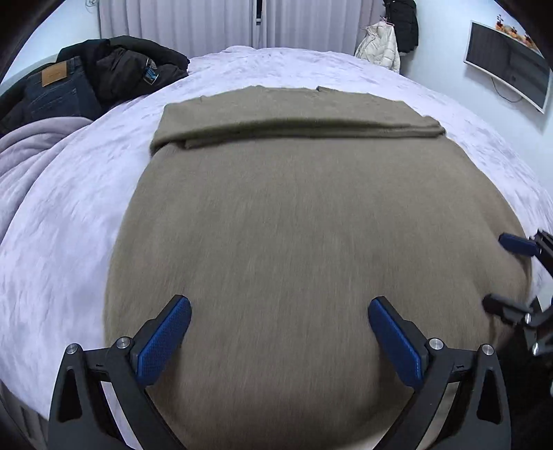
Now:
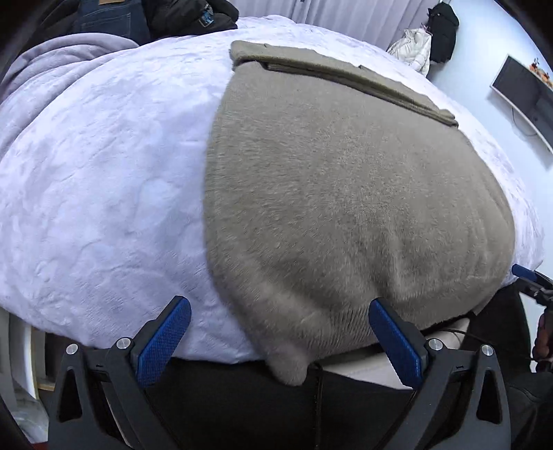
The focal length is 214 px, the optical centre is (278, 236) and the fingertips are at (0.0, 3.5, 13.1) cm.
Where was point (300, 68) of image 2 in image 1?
[223, 134]
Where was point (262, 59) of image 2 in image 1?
[178, 137]
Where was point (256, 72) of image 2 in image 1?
[168, 161]
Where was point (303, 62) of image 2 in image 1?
[224, 126]
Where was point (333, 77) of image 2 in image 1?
[267, 131]
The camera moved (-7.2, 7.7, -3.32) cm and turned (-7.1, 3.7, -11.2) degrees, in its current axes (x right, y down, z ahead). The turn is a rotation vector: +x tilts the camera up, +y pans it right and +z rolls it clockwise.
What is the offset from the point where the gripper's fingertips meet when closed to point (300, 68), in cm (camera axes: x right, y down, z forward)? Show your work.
In image 1: (223, 134)
Lens distortion: too large to triangulate
Depth by eye ≈ 21.0 cm
Right of the camera ≈ 2.8 cm
Down from the camera ≈ -21.5 cm
Offset = (right, down, depth) - fingertips = (2.8, -21.5, 21.0) - (0.0, 3.5, 13.1) = (2.8, -25.0, 7.9) cm
Between the fingers? no
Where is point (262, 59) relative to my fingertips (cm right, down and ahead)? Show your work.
In image 1: (178, 137)
Lens distortion: too large to triangulate
Depth by eye ≈ 20.0 cm
Right of the camera ≈ -2.0 cm
Down from the camera ≈ -22.3 cm
Offset = (right, down, depth) - fingertips = (-2.0, -22.3, 20.0) - (0.0, 3.5, 13.1) = (-2.0, -25.8, 6.9) cm
Between the fingers? no
